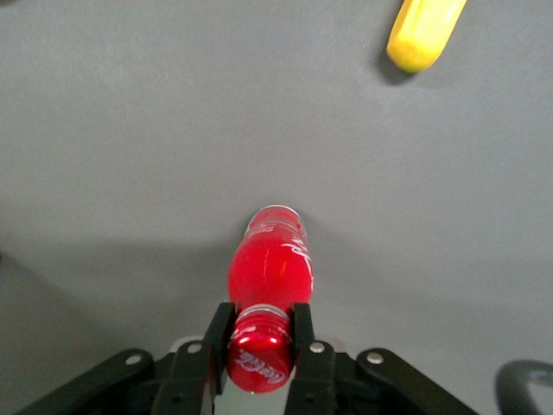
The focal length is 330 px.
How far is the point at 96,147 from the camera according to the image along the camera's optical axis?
30.4 centimetres

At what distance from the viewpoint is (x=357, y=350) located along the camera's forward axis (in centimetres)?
34.6

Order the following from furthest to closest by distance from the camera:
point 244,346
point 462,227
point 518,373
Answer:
point 518,373
point 462,227
point 244,346

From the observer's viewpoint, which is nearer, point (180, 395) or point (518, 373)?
point (180, 395)

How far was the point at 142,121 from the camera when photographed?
30.1 cm

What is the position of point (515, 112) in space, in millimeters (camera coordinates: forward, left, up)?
(304, -216, 88)

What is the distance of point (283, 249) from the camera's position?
0.645ft

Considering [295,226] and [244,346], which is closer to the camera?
[244,346]

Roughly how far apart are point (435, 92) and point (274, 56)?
14.9 centimetres

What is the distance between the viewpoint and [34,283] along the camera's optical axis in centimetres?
32.8

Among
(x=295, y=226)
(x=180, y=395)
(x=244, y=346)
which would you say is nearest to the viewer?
(x=180, y=395)

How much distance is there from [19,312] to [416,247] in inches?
15.85

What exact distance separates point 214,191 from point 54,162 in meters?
0.150

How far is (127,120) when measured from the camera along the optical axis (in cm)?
30.0

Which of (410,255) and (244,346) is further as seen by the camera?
(410,255)

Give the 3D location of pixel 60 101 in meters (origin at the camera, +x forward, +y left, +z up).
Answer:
(0.297, 0.198, 0.096)

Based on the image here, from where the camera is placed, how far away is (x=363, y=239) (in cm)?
32.4

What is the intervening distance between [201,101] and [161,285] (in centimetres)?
18.2

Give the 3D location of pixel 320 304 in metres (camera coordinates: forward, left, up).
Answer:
(0.336, -0.040, -0.098)

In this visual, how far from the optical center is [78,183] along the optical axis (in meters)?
0.310

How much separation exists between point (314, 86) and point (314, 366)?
253 mm

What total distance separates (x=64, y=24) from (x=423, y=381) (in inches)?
14.28

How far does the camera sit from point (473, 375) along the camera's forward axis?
0.353 m
